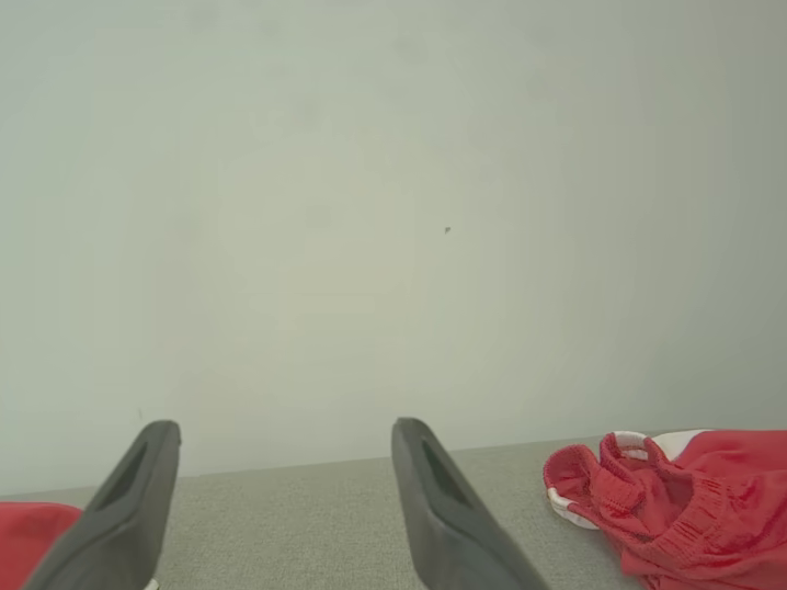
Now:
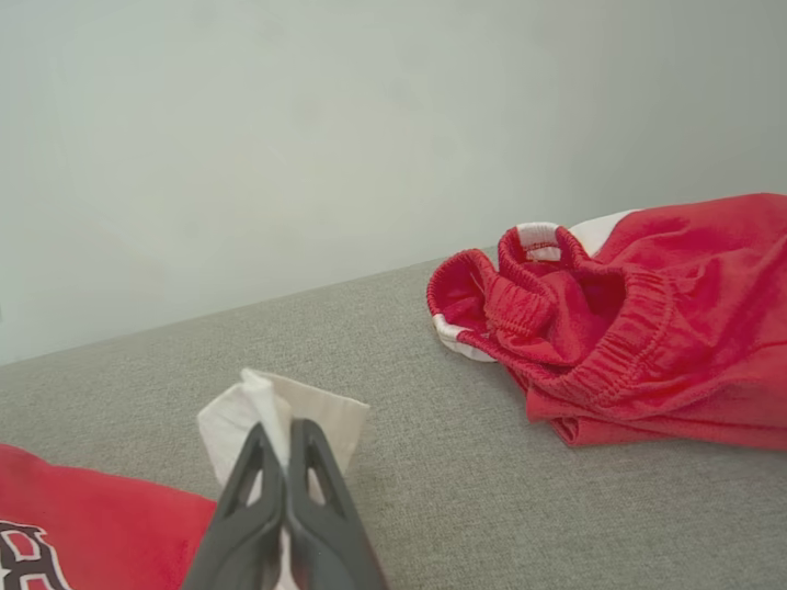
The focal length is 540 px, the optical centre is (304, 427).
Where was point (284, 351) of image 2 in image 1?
hidden
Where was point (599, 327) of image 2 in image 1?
[675, 512]
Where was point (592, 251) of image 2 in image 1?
[671, 457]
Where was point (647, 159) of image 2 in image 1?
[724, 380]
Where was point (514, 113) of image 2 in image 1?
[610, 336]
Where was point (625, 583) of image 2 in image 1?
out of view
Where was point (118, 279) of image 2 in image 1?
[275, 423]
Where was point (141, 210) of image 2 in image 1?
[305, 375]
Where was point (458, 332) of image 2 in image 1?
[568, 503]
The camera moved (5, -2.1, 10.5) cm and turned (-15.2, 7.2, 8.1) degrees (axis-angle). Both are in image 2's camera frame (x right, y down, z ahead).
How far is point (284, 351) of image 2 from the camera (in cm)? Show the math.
Match in image 1: hidden, so can't triangulate
Depth by eye: about 32.0 cm
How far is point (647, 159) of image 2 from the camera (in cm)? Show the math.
Match in image 1: (724, 380)
Lens distortion: too large to triangulate
Depth by eye: about 46.1 cm
